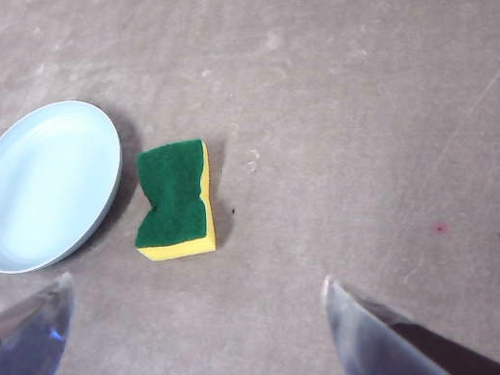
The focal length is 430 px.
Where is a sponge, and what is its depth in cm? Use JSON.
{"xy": [177, 230], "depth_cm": 35.4}
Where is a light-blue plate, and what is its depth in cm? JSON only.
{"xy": [43, 187], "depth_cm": 47.8}
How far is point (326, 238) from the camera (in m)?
0.339
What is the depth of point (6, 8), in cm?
68.0
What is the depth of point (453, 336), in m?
0.282
